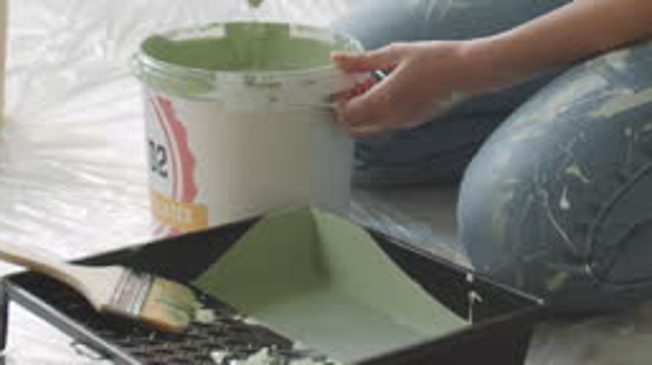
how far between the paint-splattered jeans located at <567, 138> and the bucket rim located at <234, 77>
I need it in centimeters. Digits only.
34
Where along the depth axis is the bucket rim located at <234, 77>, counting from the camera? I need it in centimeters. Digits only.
235
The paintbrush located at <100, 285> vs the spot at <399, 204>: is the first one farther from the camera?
nope
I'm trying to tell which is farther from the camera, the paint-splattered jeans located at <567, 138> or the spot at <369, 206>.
spot at <369, 206>
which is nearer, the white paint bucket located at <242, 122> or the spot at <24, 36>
white paint bucket located at <242, 122>
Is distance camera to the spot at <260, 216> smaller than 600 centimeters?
yep
